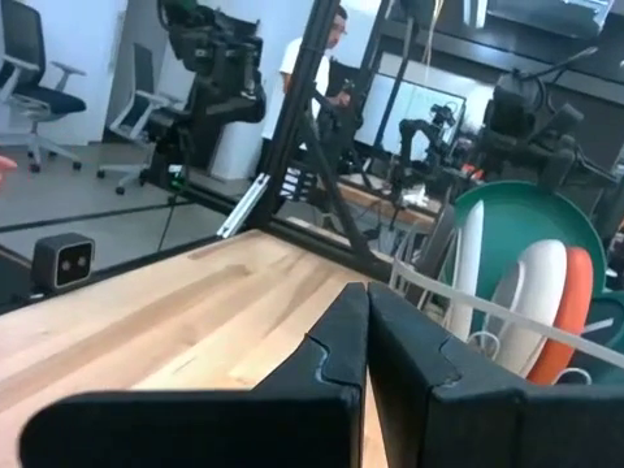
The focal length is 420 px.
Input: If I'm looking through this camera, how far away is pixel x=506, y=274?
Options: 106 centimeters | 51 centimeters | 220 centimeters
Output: 51 centimeters
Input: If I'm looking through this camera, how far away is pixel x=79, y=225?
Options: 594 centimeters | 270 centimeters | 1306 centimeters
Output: 270 centimeters
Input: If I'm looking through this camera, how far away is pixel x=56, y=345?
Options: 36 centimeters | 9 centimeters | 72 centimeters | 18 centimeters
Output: 36 centimeters
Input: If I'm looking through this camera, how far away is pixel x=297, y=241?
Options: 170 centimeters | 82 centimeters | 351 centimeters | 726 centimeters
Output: 82 centimeters
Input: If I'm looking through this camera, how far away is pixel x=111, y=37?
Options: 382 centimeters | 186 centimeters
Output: 382 centimeters
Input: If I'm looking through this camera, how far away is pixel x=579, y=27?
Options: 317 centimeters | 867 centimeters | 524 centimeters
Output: 317 centimeters
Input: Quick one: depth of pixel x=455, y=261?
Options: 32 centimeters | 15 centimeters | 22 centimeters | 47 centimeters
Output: 47 centimeters
